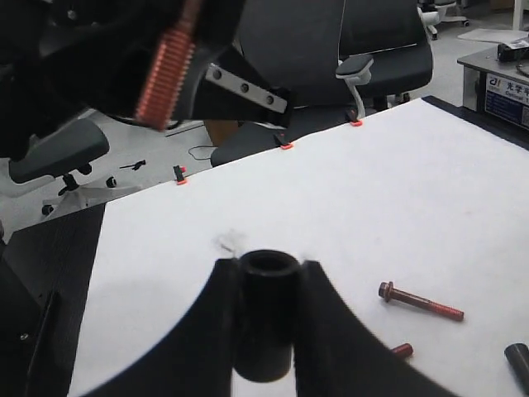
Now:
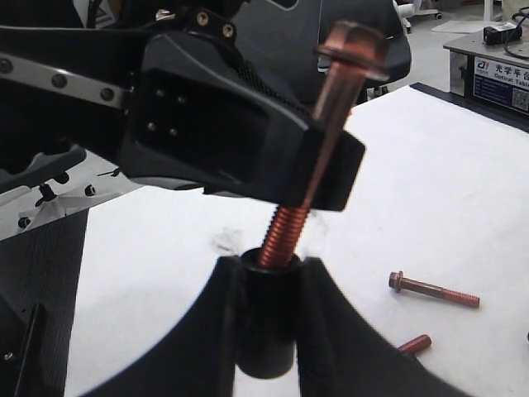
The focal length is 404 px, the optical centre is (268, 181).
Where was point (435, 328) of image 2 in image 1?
[418, 338]
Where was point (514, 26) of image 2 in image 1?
[527, 44]
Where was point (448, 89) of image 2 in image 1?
[461, 103]
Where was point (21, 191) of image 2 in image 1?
[45, 180]
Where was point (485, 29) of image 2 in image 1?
[499, 46]
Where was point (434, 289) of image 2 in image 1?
[421, 301]
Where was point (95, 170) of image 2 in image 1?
[117, 163]
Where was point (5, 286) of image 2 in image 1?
[25, 272]
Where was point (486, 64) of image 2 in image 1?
[498, 81]
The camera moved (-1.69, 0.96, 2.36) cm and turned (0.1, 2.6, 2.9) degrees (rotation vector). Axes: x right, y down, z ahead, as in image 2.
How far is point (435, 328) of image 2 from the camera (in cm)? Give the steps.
In image 1: (418, 338)
Lens distortion: small
Corrected for the turn = (418, 338) rotated by (-0.1, -2.6, -2.9) degrees = (405, 329)
Disparity in x = 405 - 435 = -30 px
Pixels from centre = 405 - 268 = 137 px
Depth = (focal length * move right - pixels from centre * move ahead) / disparity = (404 * (-1.69) - 137 * 2.36) / (-30) = (-682.76 - 323.32) / (-30) = -1006.08 / (-30) = 33.5 cm
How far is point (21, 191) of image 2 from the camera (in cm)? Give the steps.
In image 1: (45, 180)
Lens distortion: small
Corrected for the turn = (45, 180) rotated by (-0.1, -2.6, -2.9) degrees = (21, 193)
Disparity in y = 193 - 191 = 2 px, too small to triangulate
Estimated depth: about 170.8 cm
